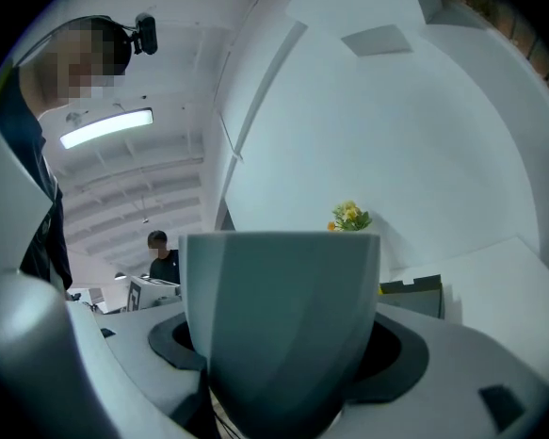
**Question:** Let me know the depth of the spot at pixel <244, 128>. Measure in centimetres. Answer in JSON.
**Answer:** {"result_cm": 114.6}

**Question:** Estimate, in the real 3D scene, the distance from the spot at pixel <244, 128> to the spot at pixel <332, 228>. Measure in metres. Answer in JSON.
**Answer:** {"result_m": 1.172}

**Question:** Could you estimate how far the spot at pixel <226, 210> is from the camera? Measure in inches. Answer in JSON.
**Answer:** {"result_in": 110.0}

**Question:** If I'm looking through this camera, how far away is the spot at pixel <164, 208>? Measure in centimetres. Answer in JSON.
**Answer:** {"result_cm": 408.1}

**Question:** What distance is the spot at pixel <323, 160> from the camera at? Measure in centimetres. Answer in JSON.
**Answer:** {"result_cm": 65.5}

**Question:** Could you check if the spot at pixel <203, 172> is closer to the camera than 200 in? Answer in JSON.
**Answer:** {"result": true}

